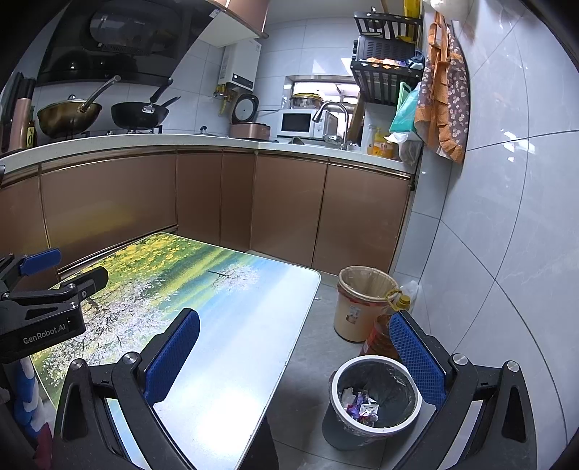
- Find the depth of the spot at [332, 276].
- 133.5 cm.
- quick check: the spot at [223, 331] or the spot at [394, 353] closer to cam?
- The spot at [223, 331].
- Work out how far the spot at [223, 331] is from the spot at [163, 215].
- 67.1 cm.
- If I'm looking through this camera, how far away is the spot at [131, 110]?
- 64.1 cm.
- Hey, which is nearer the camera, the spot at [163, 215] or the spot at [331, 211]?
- The spot at [163, 215].
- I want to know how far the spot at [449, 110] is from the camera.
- 57.1 cm.
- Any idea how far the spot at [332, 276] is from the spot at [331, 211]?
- 39.4 cm.
